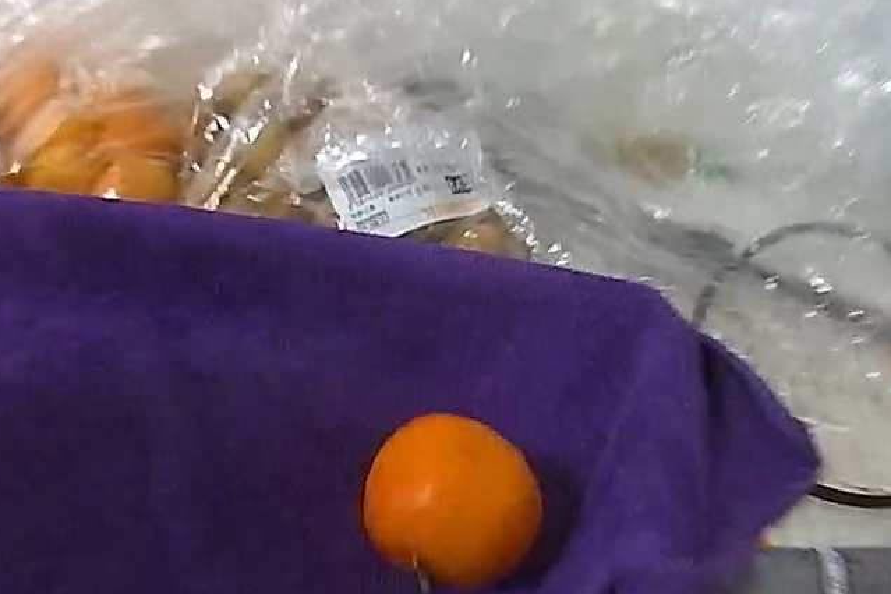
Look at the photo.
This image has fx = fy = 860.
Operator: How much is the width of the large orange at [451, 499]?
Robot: 1.6 inches
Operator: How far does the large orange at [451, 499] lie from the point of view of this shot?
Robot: 7.3 inches
